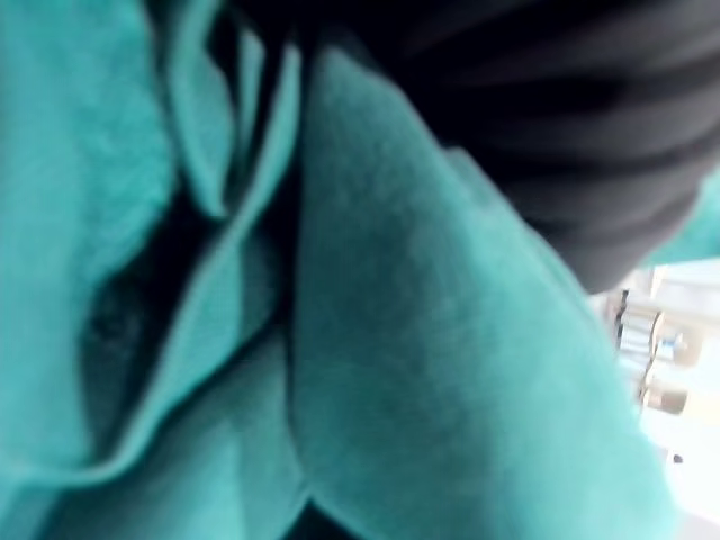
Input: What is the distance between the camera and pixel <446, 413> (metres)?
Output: 0.046 metres
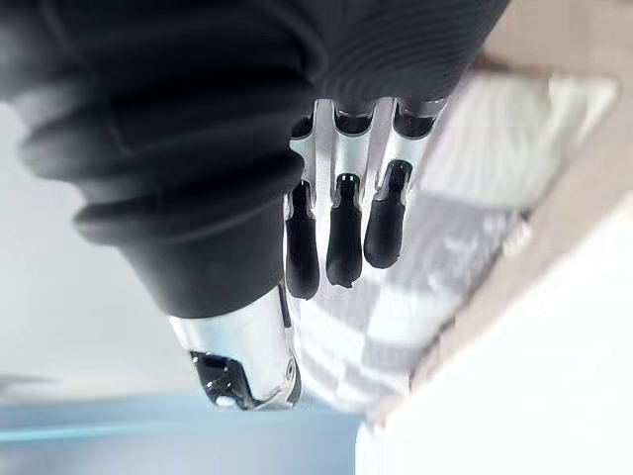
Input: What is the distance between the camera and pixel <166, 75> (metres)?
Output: 0.044 metres
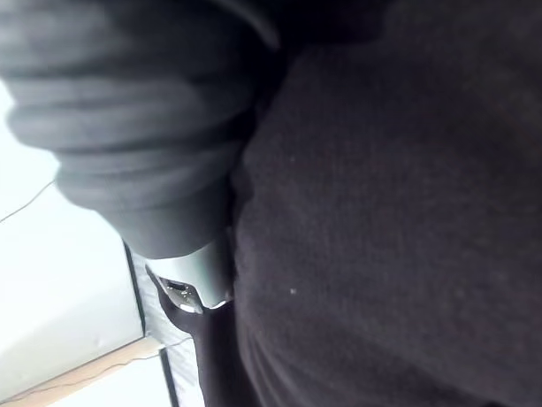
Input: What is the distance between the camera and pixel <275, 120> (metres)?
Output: 0.057 metres
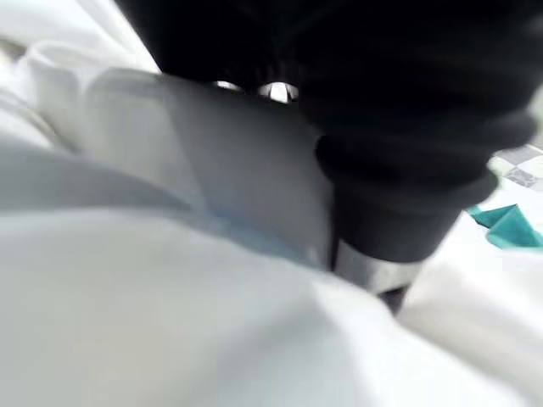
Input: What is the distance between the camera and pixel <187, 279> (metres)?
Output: 0.080 metres
